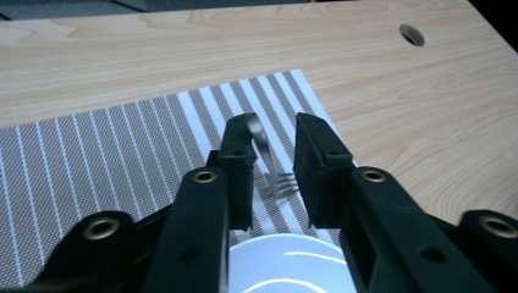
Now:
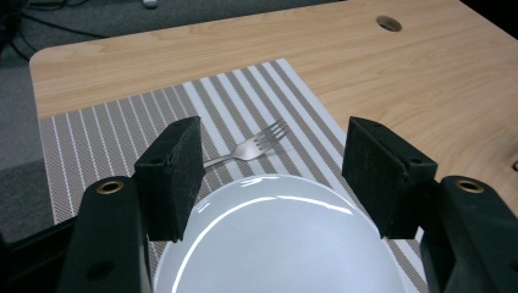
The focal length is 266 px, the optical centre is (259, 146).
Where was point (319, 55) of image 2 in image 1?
[338, 68]
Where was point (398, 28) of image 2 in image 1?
[421, 42]
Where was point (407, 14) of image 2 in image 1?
[430, 25]
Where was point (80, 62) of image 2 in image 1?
[39, 50]
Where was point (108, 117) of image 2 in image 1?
[76, 136]
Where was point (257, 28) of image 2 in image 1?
[269, 25]
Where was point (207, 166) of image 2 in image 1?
hidden
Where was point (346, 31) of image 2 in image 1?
[367, 39]
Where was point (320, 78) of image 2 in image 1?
[338, 99]
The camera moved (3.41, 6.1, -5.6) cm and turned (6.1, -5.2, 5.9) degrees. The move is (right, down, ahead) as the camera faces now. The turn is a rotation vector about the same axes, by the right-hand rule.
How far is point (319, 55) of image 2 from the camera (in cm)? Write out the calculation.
Match in image 1: (338, 68)
Lens distortion: small
Corrected for the turn = (338, 68) rotated by (-6.1, 5.2, -5.9) degrees = (355, 87)
Parallax in x = 355 − 319 = 36 px
Pixels from centre = 355 − 259 = 96 px
Depth = (focal length × move right − pixels from centre × move ahead) / parallax = (266 × 3.41 − 96 × (-5.6)) / 36 = (907.06 − (-537.6)) / 36 = 1444.66 / 36 = 40.1 cm
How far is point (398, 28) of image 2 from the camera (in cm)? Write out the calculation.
Match in image 1: (421, 42)
Lens distortion: small
Corrected for the turn = (421, 42) rotated by (-6.1, 5.2, -5.9) degrees = (438, 51)
Parallax in x = 438 − 398 = 40 px
Pixels from centre = 438 − 259 = 179 px
Depth = (focal length × move right − pixels from centre × move ahead) / parallax = (266 × 3.41 − 179 × (-5.6)) / 40 = (907.06 − (-1002.4)) / 40 = 1909.46 / 40 = 47.7 cm
